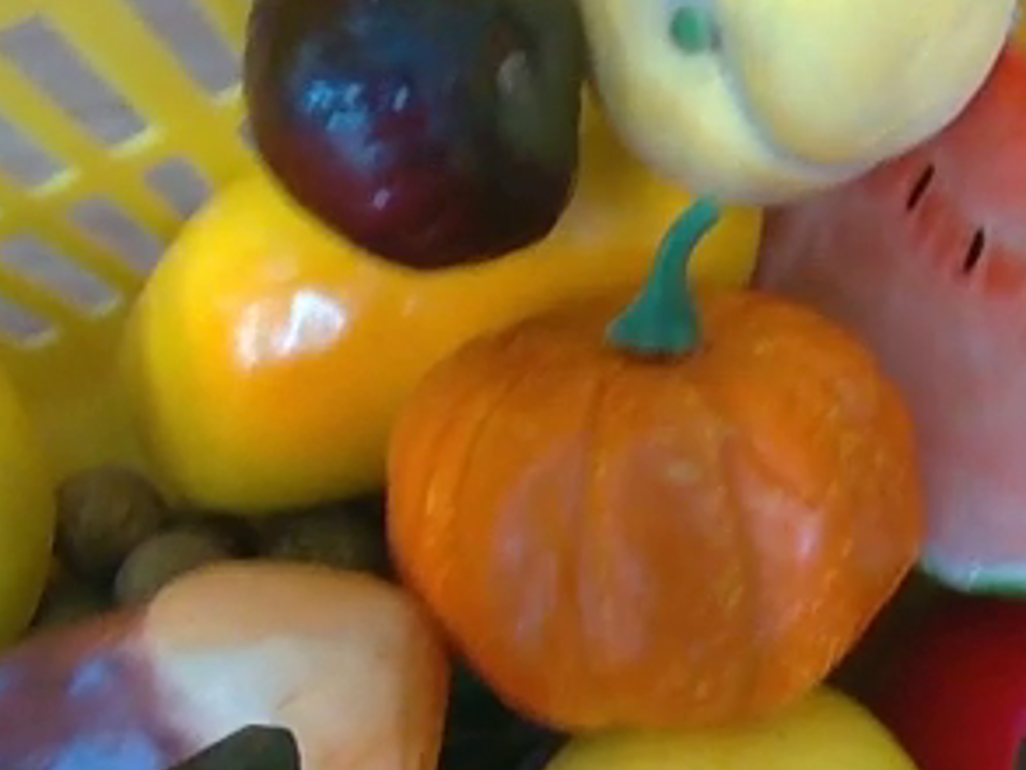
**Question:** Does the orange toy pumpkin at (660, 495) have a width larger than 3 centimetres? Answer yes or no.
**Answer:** Yes.

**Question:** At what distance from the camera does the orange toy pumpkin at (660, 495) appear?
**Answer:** 17.1 centimetres.

